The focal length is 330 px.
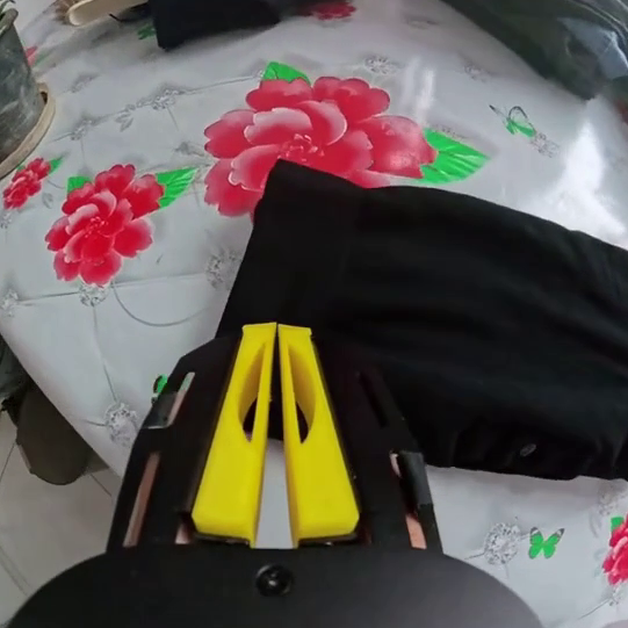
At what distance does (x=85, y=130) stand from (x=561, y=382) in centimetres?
51.3

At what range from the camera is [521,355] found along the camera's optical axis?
19.5cm

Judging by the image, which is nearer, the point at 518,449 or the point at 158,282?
the point at 518,449

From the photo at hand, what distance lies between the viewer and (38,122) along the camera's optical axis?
0.27 metres

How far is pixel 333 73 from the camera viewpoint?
28.0 cm

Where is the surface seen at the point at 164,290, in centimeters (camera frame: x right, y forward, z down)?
(-11.2, 22.7, -1.8)

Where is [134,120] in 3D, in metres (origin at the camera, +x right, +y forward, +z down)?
(-0.187, 0.279, -0.210)

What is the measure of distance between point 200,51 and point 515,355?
0.45 meters

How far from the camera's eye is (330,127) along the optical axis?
0.26 meters

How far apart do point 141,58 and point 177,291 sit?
0.35 meters

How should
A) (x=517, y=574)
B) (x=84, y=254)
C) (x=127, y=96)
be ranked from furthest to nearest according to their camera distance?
(x=127, y=96) > (x=84, y=254) > (x=517, y=574)

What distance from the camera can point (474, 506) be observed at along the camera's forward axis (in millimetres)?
185

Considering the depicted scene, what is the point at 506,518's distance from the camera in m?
0.18

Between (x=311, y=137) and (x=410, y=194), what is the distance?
10.7 cm

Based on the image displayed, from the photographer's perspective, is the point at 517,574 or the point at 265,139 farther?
the point at 265,139

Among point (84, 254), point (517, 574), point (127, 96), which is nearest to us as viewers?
point (517, 574)

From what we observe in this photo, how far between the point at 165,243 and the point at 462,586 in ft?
0.87

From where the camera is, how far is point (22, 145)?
0.27 m

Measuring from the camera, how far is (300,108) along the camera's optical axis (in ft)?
0.88

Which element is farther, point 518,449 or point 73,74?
point 73,74

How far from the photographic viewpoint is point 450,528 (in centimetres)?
18.0

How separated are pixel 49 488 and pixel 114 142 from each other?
4.557ft

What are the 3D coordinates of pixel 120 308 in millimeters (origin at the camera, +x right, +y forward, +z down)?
(-149, 223, -6)
